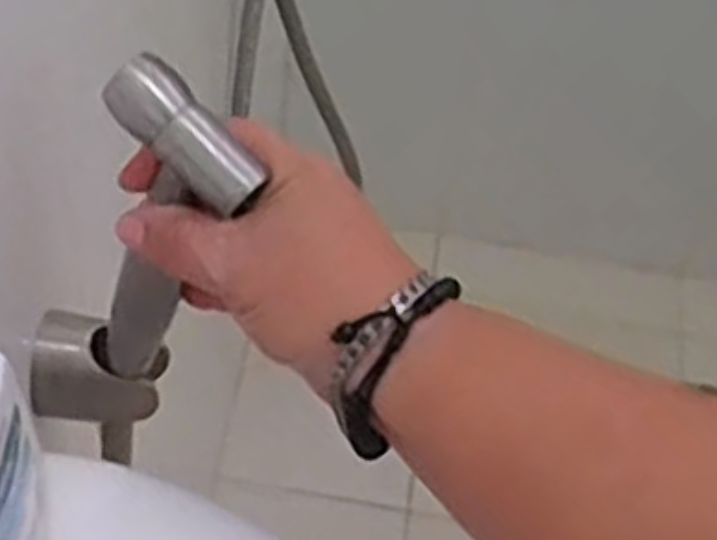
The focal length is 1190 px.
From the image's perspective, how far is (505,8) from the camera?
1240 mm

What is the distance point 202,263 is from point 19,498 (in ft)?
0.294

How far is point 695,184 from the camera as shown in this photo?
124.6 centimetres

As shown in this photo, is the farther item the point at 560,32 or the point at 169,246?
the point at 560,32

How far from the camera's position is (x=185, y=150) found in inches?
14.32

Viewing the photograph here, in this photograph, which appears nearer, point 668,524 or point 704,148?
point 668,524

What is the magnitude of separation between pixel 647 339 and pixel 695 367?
0.071 meters

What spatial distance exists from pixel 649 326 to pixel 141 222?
106.8cm

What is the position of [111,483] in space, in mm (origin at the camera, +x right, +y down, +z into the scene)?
(-80, 69, 377)

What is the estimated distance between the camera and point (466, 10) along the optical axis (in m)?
1.281

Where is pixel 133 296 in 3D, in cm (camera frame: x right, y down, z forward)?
(-8.4, 1.0, 43.8)

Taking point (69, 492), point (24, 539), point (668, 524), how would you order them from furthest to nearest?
point (69, 492)
point (24, 539)
point (668, 524)

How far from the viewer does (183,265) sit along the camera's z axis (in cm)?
37.0

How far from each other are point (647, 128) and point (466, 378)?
0.941m

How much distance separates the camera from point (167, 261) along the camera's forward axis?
37.3 cm

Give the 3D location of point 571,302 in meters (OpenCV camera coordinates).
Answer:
(0.243, 0.038, 1.379)

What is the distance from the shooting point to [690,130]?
3.863 ft

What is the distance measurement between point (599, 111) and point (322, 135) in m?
0.438

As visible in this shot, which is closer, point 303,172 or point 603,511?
point 603,511

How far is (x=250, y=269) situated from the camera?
0.354 m

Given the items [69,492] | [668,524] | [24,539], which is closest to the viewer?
[668,524]

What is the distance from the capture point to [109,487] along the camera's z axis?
37.5 cm

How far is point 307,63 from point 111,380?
0.491 metres
